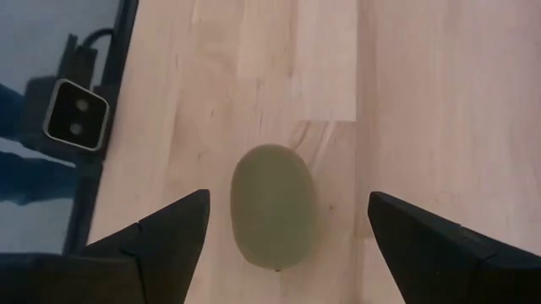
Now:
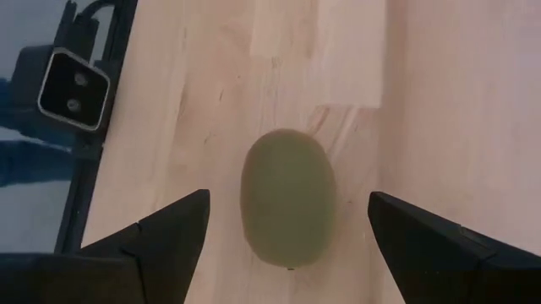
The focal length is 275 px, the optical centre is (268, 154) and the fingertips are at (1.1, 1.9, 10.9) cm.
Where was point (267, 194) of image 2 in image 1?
[253, 202]
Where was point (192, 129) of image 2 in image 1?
[186, 146]
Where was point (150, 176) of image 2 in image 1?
[147, 190]
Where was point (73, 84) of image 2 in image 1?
[75, 109]
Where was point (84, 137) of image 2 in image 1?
[85, 158]
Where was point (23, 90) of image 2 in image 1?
[30, 117]
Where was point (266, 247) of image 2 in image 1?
[256, 249]
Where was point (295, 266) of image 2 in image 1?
[282, 267]
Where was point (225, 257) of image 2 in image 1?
[218, 263]
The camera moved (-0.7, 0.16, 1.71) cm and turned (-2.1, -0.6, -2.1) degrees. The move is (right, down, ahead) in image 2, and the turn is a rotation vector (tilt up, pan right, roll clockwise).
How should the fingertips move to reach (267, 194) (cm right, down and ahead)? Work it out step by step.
Match in image 1: (253, 202)
Lens distortion: small
Without the rotation = (253, 202) rotated by (2.1, 0.6, 2.1) degrees = (254, 191)
Disparity in x = 254 − 267 = -13 px
Pixels from centre = 254 − 268 = -14 px
Depth = (focal length × move right − pixels from centre × move ahead) ÷ disparity = (275 × (-0.7) − (-14) × 1.71) ÷ (-13) = (-192.5 − (-23.94)) ÷ (-13) = -168.56 ÷ (-13) = 13.0 cm
Right of the camera = (x − centre x) × depth ÷ focal length = (267 − 268) × 13.0 ÷ 275 = 0.0 cm
Down from the camera = (y − centre y) × depth ÷ focal length = (194 − 154) × 13.0 ÷ 275 = 1.9 cm
Offset = (right, down, depth) − fingertips = (0.0, 1.9, 13.0) − (1.1, 1.9, 10.9) = (-1.1, 0.0, 2.1) cm
Between the fingers? no
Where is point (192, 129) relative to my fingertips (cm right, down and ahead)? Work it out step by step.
Match in image 1: (186, 146)
Lens distortion: small
Without the rotation = (186, 146) rotated by (2.1, 0.6, 2.1) degrees = (190, 133)
Disparity in y = 133 − 129 = 4 px, too small to triangulate
Estimated depth ≈ 19.4 cm
Right of the camera = (x − centre x) × depth ÷ focal length = (192 − 268) × 19.4 ÷ 275 = -5.4 cm
Down from the camera = (y − centre y) × depth ÷ focal length = (129 − 154) × 19.4 ÷ 275 = -1.8 cm
Offset = (right, down, depth) − fingertips = (-5.4, -1.8, 19.4) − (1.1, 1.9, 10.9) = (-6.5, -3.7, 8.5) cm
Between the fingers? no
